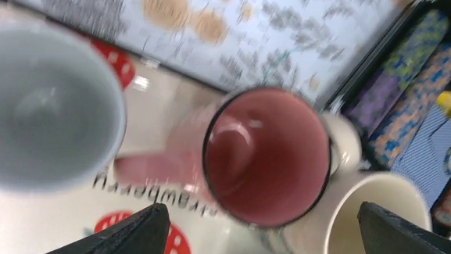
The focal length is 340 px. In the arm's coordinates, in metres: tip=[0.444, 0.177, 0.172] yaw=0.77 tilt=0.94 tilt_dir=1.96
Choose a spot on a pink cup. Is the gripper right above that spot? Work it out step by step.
Pink cup: pixel (246, 154)
Where the gripper would land: (225, 200)
Error right in the image: about 0.060 m
Error up in the image: about 0.029 m
Image right, in the arm's axes = (cos(yaw), sin(yaw)) = (cos(0.77), sin(0.77)) = (0.718, 0.696)
Image up, in the arm's axes = (-sin(yaw), cos(yaw)) = (-0.696, 0.718)
Move = error right * image right + error up * image up = 0.060 * (0.718, 0.696) + 0.029 * (-0.696, 0.718) = (0.023, 0.063) m
Target = tip + move = (0.444, 0.177) + (0.023, 0.063) = (0.467, 0.240) m
Length of the move = sqrt(0.023^2 + 0.063^2) = 0.067 m
Lined up (within 0.02 m)? 0.067 >= 0.02, so no
